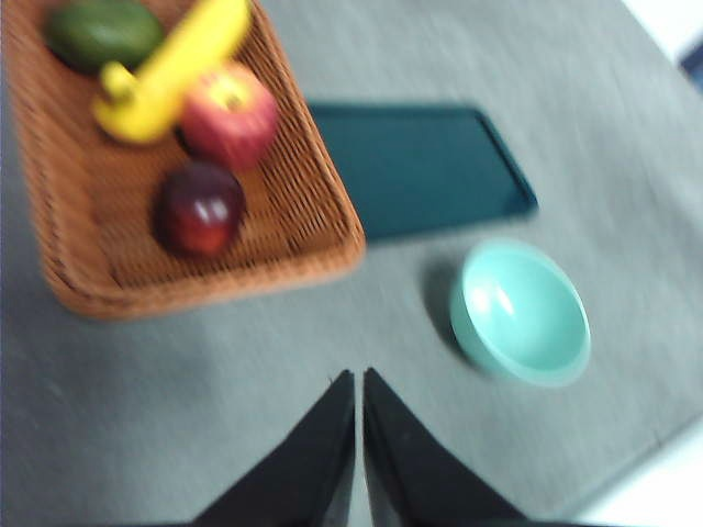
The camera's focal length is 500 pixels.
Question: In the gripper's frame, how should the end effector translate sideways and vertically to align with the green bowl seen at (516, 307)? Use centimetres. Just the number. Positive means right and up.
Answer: 14.5, -13.0

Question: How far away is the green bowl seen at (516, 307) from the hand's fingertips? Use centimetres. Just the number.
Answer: 37.1

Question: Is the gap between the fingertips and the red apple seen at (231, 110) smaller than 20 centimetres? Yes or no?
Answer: No

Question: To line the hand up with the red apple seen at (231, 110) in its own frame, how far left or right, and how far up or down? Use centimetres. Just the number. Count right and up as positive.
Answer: -9.3, 4.9

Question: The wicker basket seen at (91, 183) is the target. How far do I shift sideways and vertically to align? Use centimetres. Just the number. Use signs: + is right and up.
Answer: -19.0, 0.0

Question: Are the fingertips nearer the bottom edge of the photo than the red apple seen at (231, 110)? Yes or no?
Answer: Yes

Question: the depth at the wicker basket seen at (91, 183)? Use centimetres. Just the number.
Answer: 35.3

